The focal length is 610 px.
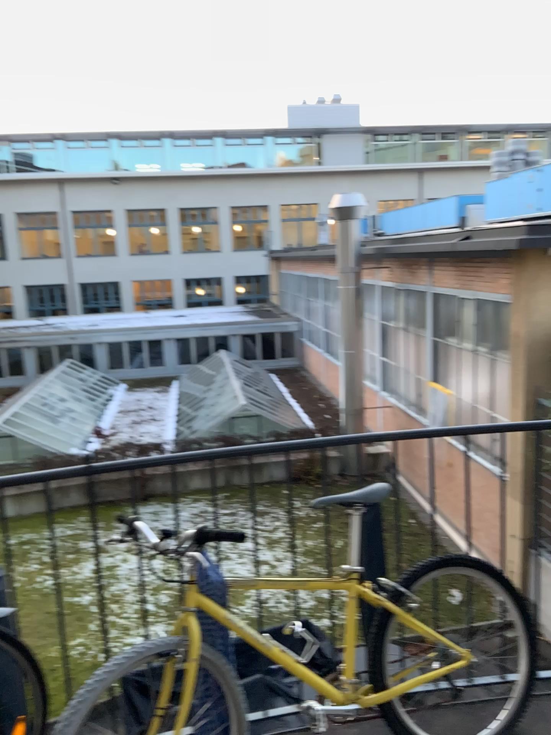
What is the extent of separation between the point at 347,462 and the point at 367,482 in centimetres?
10

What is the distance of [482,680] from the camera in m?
2.14

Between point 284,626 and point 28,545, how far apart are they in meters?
0.82

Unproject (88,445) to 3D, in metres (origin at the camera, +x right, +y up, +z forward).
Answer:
(-0.58, -0.27, 1.94)

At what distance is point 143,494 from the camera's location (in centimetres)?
194

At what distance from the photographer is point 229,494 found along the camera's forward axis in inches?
79.6

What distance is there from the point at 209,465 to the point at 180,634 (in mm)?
504

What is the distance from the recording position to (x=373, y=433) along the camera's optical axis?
211cm

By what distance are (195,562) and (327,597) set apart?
474 mm

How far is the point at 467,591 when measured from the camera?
2.14 m

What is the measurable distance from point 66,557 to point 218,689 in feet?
2.04

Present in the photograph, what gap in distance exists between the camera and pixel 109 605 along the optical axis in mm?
1967

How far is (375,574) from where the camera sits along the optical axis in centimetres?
204

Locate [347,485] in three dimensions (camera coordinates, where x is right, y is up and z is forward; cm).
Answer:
(25, -43, 210)

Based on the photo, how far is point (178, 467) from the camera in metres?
1.96

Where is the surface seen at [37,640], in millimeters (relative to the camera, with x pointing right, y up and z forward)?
(-732, -867, 1896)

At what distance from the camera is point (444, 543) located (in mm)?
2146
